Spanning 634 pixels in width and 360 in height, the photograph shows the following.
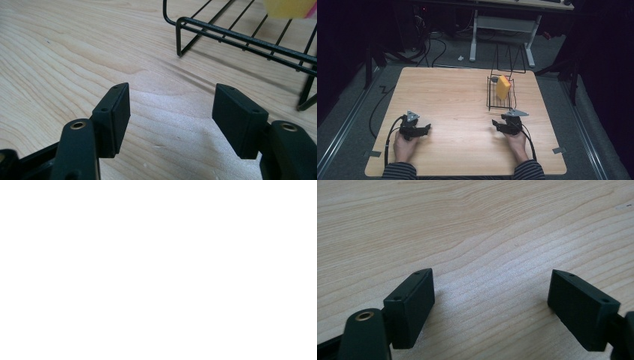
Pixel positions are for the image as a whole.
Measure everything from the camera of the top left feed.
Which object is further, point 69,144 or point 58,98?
point 58,98

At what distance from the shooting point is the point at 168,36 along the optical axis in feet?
0.613

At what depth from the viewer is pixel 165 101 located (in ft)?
0.453

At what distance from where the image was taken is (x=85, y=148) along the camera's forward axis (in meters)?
0.055

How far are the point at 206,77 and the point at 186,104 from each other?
0.109ft

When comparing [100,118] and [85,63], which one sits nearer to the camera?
[100,118]

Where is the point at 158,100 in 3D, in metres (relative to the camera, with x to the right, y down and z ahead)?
(0.000, 0.009, 0.140)

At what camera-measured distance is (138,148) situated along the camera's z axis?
118 mm

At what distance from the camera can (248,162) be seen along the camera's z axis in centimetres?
10.5

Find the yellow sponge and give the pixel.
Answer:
[290,7]

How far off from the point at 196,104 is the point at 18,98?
0.169 m

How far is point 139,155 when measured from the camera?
0.115 metres

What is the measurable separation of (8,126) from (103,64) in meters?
0.097

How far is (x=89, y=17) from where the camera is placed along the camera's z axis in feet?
0.755

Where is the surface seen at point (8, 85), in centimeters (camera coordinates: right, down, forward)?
(-15.7, -0.5, 16.9)

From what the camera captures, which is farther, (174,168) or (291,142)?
(174,168)

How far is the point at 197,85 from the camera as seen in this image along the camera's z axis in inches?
5.67

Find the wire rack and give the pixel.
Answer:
(239, 35)

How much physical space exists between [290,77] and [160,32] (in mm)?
135
